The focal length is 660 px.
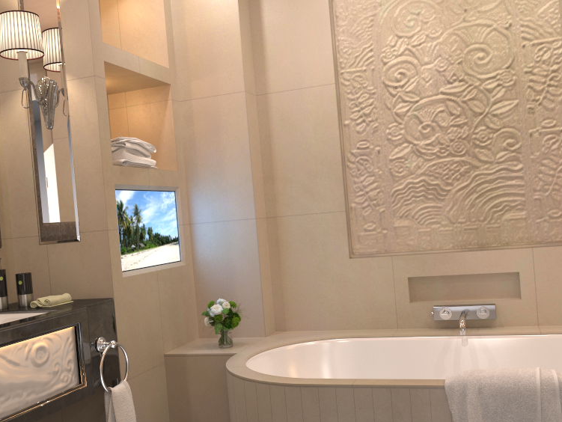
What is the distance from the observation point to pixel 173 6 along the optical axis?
3.46m

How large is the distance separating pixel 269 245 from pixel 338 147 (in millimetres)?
620

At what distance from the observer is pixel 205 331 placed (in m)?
3.43

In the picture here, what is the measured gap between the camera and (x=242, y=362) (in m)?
2.76

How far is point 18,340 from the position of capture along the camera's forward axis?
6.90 feet

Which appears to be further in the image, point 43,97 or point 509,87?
point 509,87

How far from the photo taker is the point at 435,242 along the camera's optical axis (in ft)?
10.6

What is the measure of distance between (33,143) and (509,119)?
215cm

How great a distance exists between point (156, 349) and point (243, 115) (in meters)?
1.22

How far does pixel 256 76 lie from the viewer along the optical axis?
3.48m

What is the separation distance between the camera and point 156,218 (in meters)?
3.16

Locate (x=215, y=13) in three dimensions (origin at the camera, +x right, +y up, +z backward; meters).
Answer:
(-0.33, 1.00, -3.39)

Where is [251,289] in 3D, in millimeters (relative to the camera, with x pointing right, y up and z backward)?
(-148, -400, -3346)

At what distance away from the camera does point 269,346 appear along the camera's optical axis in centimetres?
308

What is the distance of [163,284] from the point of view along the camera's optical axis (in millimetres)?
3134

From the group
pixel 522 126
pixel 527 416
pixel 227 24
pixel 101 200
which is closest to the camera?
pixel 527 416

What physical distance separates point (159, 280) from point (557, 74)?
2.05 metres

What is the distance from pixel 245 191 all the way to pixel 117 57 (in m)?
0.90

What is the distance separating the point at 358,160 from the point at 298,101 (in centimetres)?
43

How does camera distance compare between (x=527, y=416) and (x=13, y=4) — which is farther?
(x=13, y=4)

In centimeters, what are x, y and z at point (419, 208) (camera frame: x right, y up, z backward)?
(67, 1, -325)

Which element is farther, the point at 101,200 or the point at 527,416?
the point at 101,200

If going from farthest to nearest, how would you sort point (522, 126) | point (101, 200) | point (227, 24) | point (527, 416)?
point (227, 24) > point (522, 126) > point (101, 200) > point (527, 416)
